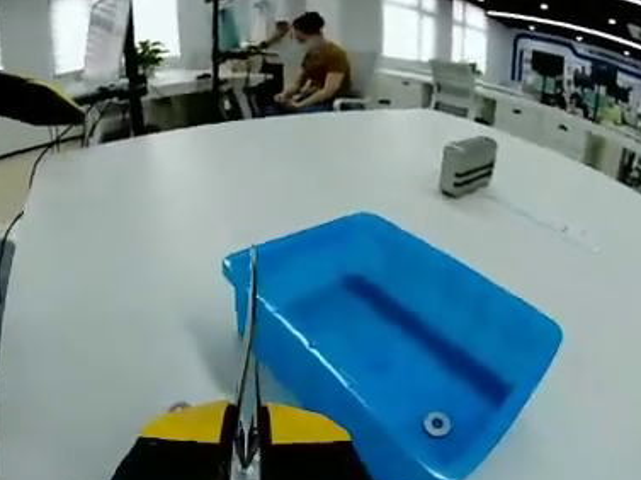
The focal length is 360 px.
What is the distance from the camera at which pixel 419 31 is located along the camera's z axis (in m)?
5.007

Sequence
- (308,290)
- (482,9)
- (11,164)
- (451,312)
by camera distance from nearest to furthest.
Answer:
(451,312) < (308,290) < (11,164) < (482,9)

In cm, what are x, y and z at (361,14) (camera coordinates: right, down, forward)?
(59.1, -252.3, 350.6)

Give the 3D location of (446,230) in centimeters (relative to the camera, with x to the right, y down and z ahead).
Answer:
(13.5, -0.9, 36.6)

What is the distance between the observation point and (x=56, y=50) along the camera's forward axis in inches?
110.39

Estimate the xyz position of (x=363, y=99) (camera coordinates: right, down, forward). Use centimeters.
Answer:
(30.3, -89.1, 218.9)

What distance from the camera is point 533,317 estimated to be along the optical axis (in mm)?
172

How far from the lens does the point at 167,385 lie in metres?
0.175

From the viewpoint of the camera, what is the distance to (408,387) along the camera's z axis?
0.626 feet

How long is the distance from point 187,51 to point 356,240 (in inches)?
177.61

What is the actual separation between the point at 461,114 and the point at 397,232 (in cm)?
281.4

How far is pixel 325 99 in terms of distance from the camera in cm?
201.2

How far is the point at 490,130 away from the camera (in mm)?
944

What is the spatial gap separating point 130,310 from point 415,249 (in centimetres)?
19.8

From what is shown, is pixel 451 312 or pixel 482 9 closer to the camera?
pixel 451 312

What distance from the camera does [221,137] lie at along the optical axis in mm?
640

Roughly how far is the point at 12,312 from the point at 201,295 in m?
0.153

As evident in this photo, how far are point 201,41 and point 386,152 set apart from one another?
4.247 m

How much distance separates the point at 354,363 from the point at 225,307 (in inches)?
3.82

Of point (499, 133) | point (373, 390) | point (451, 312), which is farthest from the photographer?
point (499, 133)

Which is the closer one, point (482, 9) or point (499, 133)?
point (499, 133)

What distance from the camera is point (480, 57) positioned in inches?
228.83
